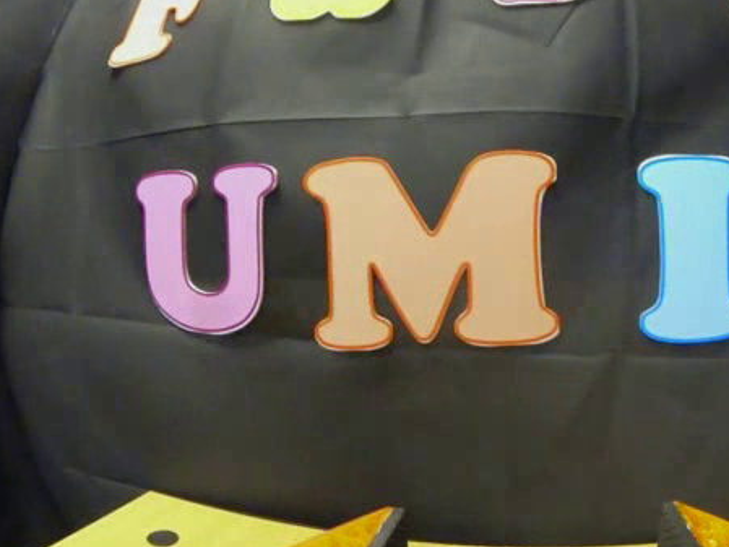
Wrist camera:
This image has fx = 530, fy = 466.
<question>In this picture, how far from the camera is point (695, 466) (cm)? Roughly is fine.</question>
<answer>64cm</answer>
<question>Give the depth of point (276, 288) relative to the camera. [cm] Roughly is fine.</question>
<answer>83cm</answer>
<question>Estimate the distance between the camera and point (205, 502). [cm] Roughly is fine.</question>
<answer>86cm</answer>
